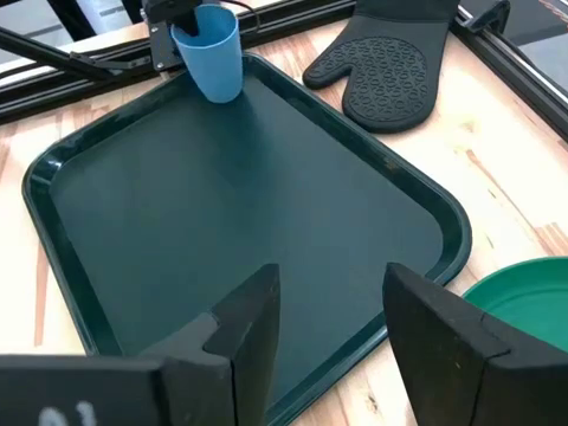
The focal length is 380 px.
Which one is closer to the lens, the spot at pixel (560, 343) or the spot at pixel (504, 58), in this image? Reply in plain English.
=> Between the spot at pixel (560, 343) and the spot at pixel (504, 58), the lens is nearest to the spot at pixel (560, 343).
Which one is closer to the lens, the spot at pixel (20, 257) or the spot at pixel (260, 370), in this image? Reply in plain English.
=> Between the spot at pixel (20, 257) and the spot at pixel (260, 370), the lens is nearest to the spot at pixel (260, 370).
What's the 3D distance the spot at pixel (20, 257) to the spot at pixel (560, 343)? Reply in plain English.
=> The actual distance between the spot at pixel (20, 257) and the spot at pixel (560, 343) is close to 558 mm.
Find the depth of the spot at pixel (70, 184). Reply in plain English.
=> The depth of the spot at pixel (70, 184) is 502 mm.
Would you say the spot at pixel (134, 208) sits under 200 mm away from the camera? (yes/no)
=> no
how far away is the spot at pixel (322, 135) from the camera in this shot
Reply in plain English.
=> The z-distance from the camera to the spot at pixel (322, 135) is 478 mm.
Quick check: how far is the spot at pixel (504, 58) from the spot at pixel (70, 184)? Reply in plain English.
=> The spot at pixel (70, 184) lies at a distance from the spot at pixel (504, 58) of about 593 mm.
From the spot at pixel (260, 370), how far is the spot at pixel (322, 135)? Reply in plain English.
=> Straight-line distance, the spot at pixel (260, 370) to the spot at pixel (322, 135): 423 mm.
